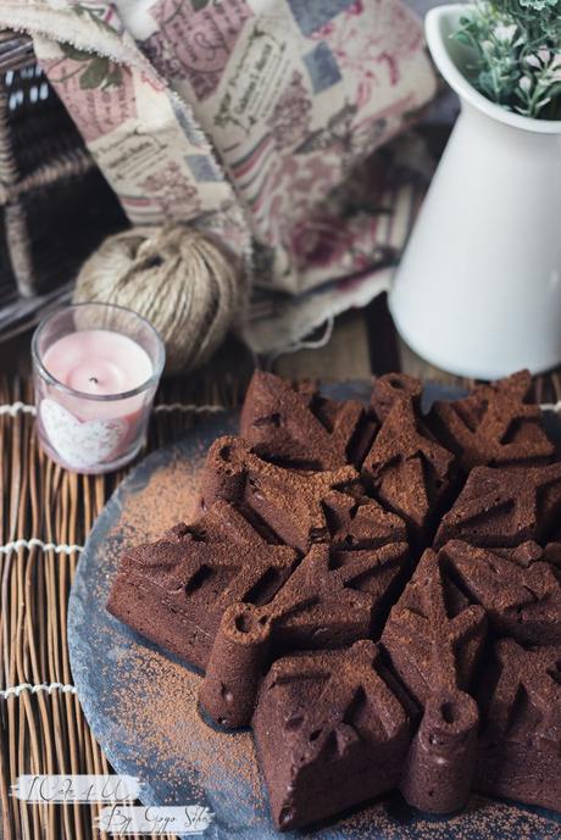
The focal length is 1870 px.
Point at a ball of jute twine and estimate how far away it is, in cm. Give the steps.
Pixel: (168, 287)
Edges: (98, 249), (232, 322)
Apparent size = √((232 − 98)² + (322 − 249)²) = 153 px
Physical size ≈ 6.9 cm
Depth = focal length × physical size / apparent size = 1870 × 6.9 / 153 = 84.3 cm
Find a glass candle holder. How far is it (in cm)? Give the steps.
Pixel: (95, 384)
Edges: (88, 473), (101, 304)
Apparent size = √((101 − 88)² + (473 − 304)²) = 169 px
Physical size ≈ 7.4 cm
Depth = focal length × physical size / apparent size = 1870 × 7.4 / 169 = 81.9 cm
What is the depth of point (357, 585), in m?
0.71
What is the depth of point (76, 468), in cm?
81.6
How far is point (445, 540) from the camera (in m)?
0.74
